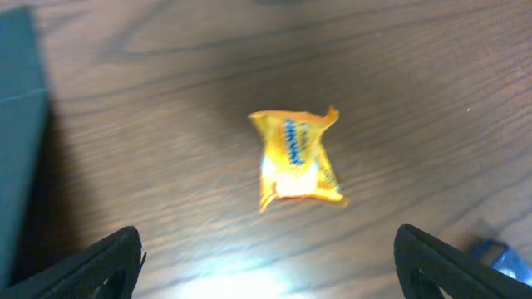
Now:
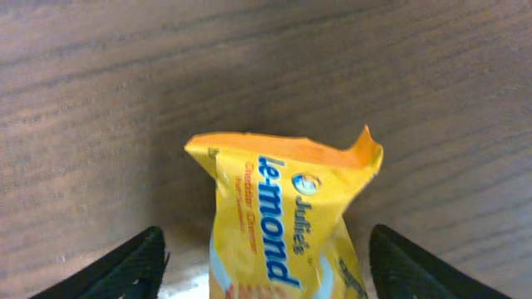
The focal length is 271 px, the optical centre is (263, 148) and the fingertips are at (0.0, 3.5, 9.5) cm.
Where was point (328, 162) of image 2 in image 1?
[314, 120]
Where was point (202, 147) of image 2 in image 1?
[258, 115]
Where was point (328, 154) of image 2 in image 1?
[315, 117]
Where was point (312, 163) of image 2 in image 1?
[308, 120]
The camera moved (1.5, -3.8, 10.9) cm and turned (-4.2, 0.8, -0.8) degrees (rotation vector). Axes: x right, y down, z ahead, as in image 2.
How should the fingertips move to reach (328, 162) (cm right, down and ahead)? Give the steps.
In image 1: (314, 120)
Lens distortion: small
With the camera's turn undone = (314, 120) rotated by (4.2, -0.8, 0.8) degrees = (311, 101)
Shift in y = 101 - 162 = -61 px
Pixels from centre = 101 - 148 = -47 px
Depth = (focal length * move down - pixels from centre * move ahead) / shift = (271 * (-3.8) - (-47) * 10.9) / (-61) = (-1029.8 - (-512.3)) / (-61) = -517.5 / (-61) = 8.5 cm
Right of the camera = (x - centre x) * depth / focal length = (328 - 263) * 8.5 / 271 = 2.0 cm
Down from the camera = (y - centre y) * depth / focal length = (162 - 148) * 8.5 / 271 = 0.4 cm
From the fingertips = (right, down, depth) - fingertips = (2.0, 0.4, 8.5) - (0.0, 3.5, 9.5) = (2.0, -3.1, -1.0) cm
Between the fingers? no
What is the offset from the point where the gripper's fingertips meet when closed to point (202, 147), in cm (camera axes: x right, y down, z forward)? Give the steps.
In image 1: (258, 115)
Lens distortion: small
With the camera's turn undone = (258, 115) rotated by (4.2, -0.8, 0.8) degrees = (255, 95)
Shift in x = 255 - 202 = 53 px
Pixels from centre = 255 - 263 = -8 px
Depth = (focal length * move right - pixels from centre * move ahead) / shift = (271 * 1.5 - (-8) * 10.9) / 53 = (406.5 - (-87.2)) / 53 = 493.7 / 53 = 9.3 cm
Right of the camera = (x - centre x) * depth / focal length = (202 - 263) * 9.3 / 271 = -2.1 cm
Down from the camera = (y - centre y) * depth / focal length = (147 - 148) * 9.3 / 271 = 0.0 cm
From the fingertips = (right, down, depth) - fingertips = (-2.1, 0.0, 9.3) - (0.0, 3.5, 9.5) = (-2.1, -3.5, -0.2) cm
Between the fingers? no
